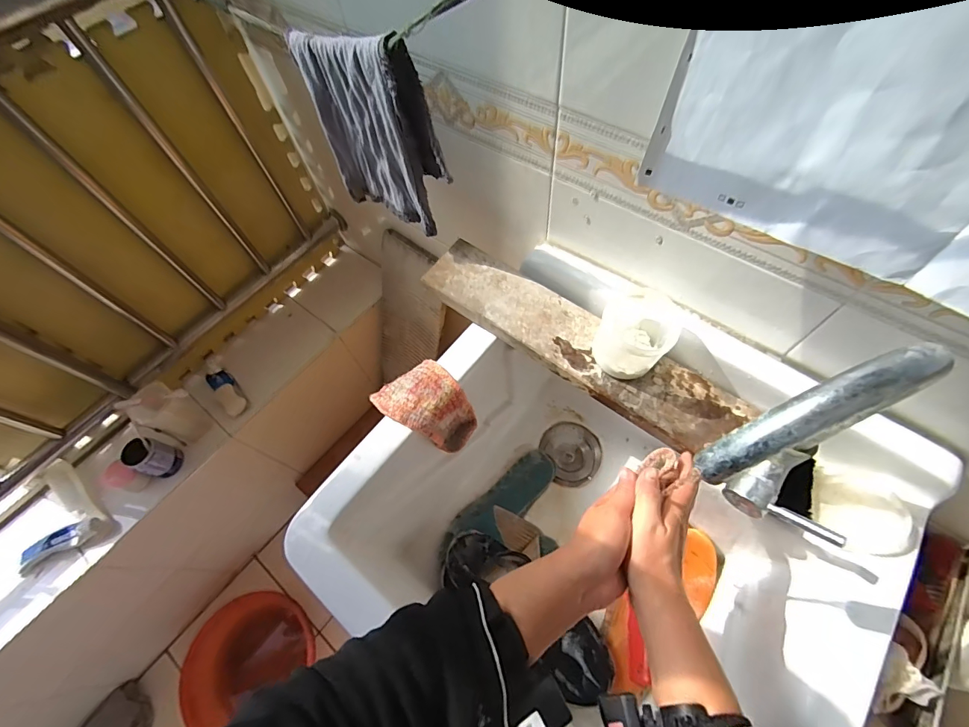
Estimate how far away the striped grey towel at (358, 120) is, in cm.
52.7
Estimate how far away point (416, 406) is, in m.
0.545
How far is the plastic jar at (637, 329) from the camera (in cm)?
51.3
